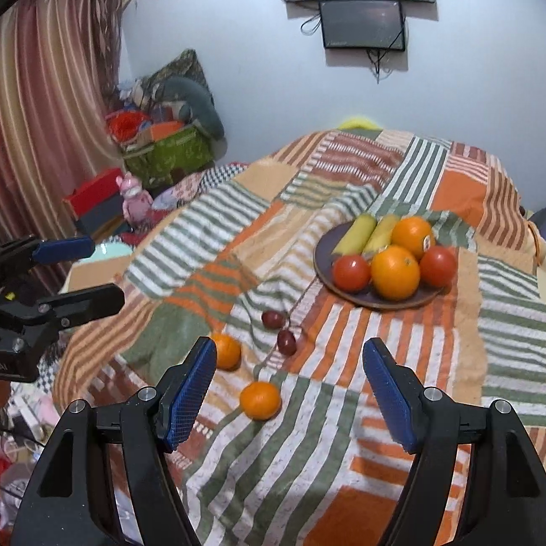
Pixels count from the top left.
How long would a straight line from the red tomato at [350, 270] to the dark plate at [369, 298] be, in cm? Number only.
4.0
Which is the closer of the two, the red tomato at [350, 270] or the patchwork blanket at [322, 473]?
patchwork blanket
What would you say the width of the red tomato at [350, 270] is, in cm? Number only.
4.6
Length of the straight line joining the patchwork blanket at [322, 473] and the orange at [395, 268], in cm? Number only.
21.7
